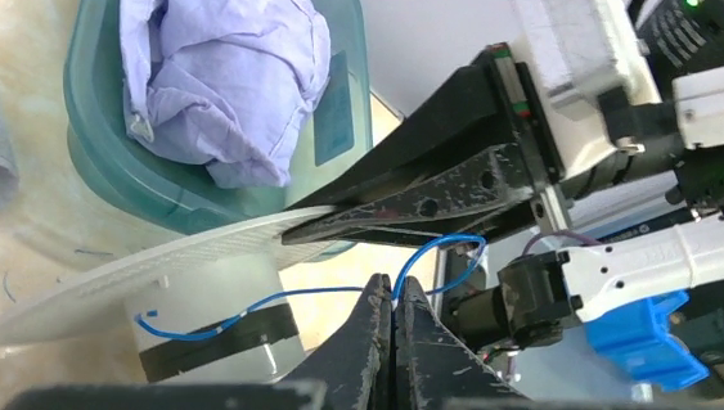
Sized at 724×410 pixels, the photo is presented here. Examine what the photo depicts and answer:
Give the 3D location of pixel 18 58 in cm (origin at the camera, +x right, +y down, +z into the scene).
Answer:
(-23.7, -10.1, 39.8)

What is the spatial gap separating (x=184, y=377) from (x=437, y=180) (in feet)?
0.465

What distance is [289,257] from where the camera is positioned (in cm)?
29.4

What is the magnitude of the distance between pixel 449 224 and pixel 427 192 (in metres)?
0.035

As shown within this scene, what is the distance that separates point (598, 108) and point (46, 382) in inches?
13.08

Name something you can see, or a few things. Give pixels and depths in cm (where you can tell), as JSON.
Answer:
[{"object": "spool core", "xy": [217, 354], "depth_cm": 25.2}, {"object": "cable", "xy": [273, 297]}]

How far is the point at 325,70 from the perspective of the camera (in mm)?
510

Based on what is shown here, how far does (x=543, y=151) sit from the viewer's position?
212 millimetres

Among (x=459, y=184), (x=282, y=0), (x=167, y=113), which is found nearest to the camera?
(x=459, y=184)

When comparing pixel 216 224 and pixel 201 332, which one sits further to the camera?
pixel 216 224

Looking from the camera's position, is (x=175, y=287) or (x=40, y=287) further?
(x=40, y=287)

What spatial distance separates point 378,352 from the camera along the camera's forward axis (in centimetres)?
9.3

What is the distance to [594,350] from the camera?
868mm

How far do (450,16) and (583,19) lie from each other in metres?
0.576

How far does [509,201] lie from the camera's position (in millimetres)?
206

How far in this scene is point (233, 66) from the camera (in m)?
0.436

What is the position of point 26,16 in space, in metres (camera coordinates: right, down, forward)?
(-0.241, -0.136, 0.415)

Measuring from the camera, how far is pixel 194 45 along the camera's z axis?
439 mm
